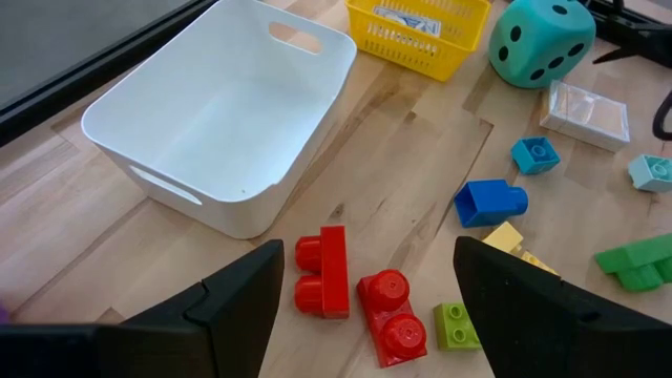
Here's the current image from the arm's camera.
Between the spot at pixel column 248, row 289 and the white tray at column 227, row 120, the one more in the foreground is the spot at pixel column 248, row 289.
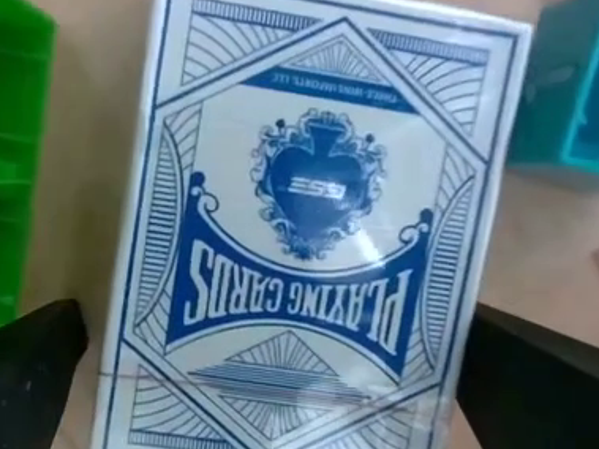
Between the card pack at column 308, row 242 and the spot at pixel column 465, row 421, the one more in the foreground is the card pack at column 308, row 242.
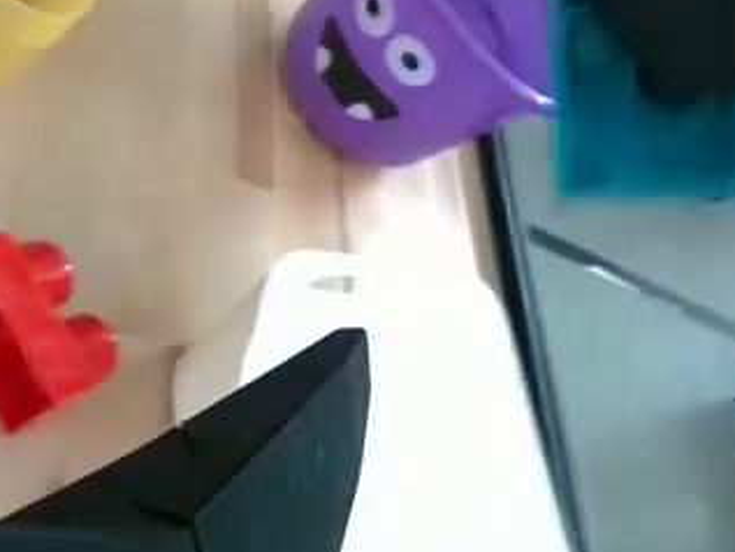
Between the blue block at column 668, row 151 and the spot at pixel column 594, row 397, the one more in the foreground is the blue block at column 668, row 151.
